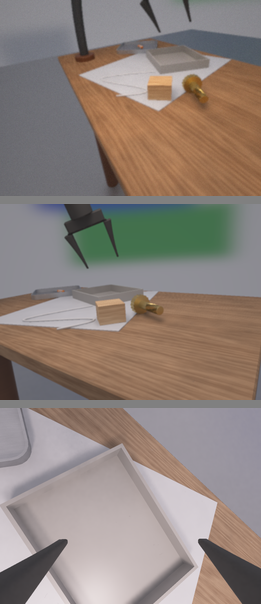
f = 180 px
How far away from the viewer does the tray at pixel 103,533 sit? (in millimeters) 261 mm
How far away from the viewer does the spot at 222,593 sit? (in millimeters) 312 mm
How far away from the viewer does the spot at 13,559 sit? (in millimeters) 228 mm
